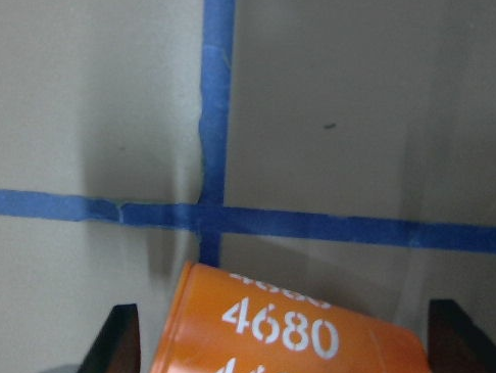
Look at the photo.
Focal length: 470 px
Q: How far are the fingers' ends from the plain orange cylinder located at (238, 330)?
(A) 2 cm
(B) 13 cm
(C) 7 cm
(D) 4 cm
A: D
